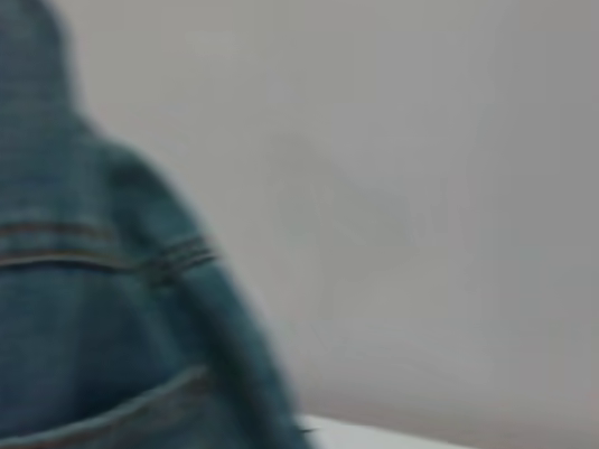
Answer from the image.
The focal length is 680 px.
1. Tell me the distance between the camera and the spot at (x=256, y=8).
36.8 cm.
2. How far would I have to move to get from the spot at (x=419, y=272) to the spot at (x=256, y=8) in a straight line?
17.0 cm.
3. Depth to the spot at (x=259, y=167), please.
40.3 cm.
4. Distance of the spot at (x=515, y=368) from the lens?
37.4 cm.
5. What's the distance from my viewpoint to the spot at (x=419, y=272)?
38.2 cm.
